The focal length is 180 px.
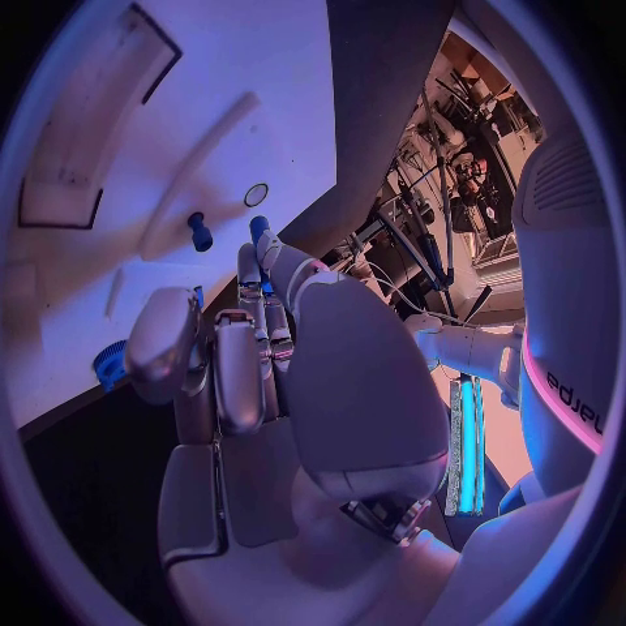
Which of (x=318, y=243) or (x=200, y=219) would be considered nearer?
(x=200, y=219)

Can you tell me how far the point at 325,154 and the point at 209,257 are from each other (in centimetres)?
14.3

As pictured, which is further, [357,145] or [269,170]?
[357,145]

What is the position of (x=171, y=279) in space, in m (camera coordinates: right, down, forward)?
(-0.131, -0.025, 0.138)

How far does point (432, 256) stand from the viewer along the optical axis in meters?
0.553

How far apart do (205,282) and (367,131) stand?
0.235 m

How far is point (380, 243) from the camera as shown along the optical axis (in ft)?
4.562

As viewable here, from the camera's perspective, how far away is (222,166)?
0.086 metres

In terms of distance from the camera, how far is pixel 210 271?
0.184m

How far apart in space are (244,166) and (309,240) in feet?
0.916

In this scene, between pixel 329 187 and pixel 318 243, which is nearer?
pixel 329 187

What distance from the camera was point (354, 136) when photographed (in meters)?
0.147

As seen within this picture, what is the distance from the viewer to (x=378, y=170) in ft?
0.842

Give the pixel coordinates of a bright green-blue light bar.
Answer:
[470,438]

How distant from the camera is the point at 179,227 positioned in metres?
0.099

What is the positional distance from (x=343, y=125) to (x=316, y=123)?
3.9 cm

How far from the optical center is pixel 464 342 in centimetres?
31.5

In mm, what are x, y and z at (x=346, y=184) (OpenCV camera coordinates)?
(59, -157, 241)
